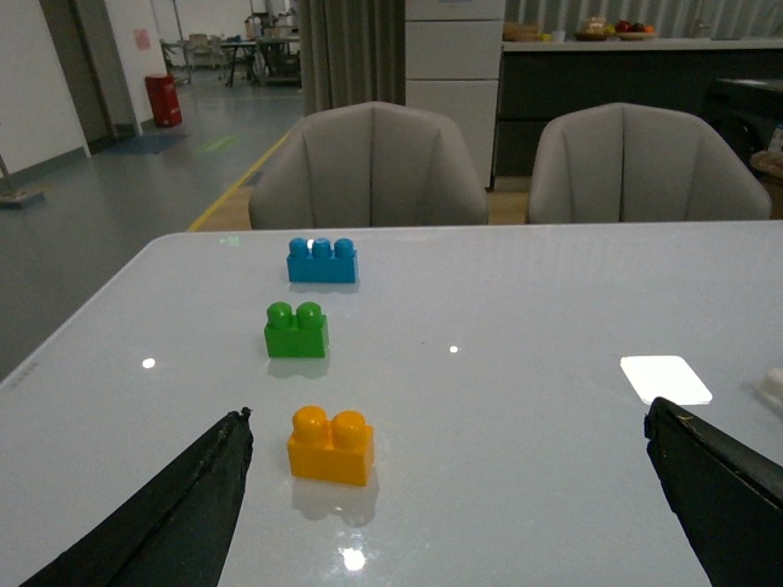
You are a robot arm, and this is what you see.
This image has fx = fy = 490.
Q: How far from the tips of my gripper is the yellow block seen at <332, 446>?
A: Something like 29.9 centimetres.
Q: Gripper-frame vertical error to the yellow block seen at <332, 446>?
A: You'd move 22.0 centimetres down.
